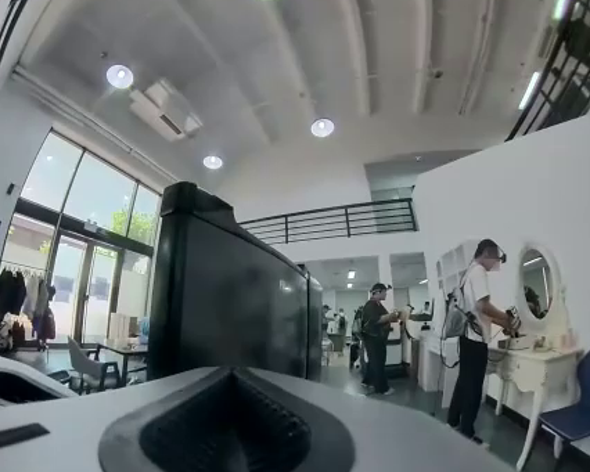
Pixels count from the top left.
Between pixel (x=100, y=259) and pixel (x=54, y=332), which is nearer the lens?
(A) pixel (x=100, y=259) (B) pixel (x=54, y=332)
B
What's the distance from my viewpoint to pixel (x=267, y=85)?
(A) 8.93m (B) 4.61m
B
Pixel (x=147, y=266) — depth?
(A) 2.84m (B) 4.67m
B
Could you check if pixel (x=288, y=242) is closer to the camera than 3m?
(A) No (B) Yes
A
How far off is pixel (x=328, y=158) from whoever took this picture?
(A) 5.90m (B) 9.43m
A
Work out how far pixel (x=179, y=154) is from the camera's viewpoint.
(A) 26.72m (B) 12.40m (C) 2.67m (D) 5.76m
D
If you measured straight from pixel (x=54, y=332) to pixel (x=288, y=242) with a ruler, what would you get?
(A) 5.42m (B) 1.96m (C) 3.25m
A
